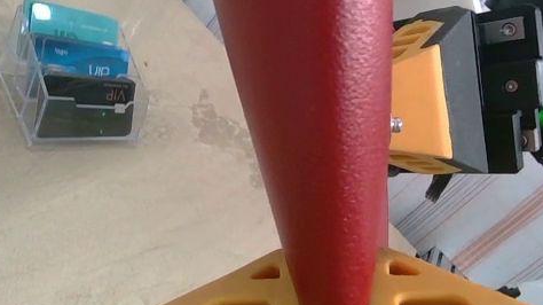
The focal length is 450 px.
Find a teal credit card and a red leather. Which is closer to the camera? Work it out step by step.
Teal credit card: at (45, 17), depth ≈ 40.9 cm
Red leather: at (305, 22), depth ≈ 5.3 cm
Compare the depths: 5.3 < 40.9
Closer: red leather
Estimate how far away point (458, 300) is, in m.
0.069
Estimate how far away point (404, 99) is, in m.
0.132
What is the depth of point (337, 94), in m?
0.055
